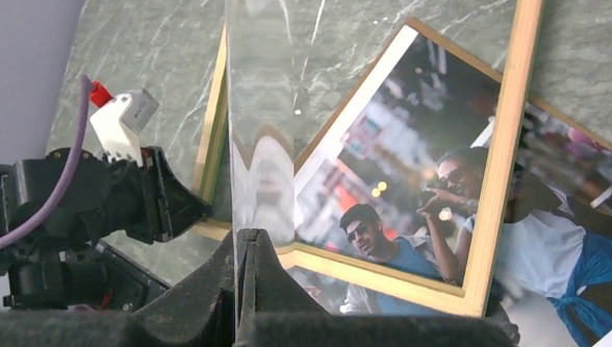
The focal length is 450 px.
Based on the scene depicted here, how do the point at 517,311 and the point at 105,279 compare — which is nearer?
the point at 517,311

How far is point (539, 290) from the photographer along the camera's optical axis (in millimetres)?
362

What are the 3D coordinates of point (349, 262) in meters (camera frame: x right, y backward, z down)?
(0.041, -0.442, 0.086)

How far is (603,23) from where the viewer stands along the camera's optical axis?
1.200 feet

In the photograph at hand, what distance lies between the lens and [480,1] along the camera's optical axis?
0.415 metres

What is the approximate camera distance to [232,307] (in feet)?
0.270

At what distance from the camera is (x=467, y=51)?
1.362 feet

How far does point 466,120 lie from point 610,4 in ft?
0.430

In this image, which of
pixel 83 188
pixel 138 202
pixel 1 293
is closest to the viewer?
pixel 83 188

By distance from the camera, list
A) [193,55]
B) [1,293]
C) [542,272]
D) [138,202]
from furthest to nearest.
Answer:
1. [193,55]
2. [1,293]
3. [138,202]
4. [542,272]

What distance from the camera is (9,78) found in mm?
724

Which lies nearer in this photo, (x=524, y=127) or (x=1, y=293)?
(x=524, y=127)

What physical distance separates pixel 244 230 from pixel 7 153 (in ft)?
2.624

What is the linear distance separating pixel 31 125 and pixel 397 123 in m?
0.671

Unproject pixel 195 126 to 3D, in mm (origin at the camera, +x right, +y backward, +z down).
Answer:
(-146, -584, -61)

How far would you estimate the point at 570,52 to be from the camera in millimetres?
375

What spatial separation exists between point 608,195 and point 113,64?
2.166ft

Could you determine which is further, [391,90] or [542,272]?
[391,90]

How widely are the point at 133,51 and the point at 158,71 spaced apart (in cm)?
7.4

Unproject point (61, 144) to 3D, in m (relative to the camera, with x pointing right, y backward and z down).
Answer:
(-0.427, -0.754, -0.051)

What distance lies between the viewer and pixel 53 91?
790mm

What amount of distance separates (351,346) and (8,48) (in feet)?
2.859

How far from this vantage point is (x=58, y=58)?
783mm
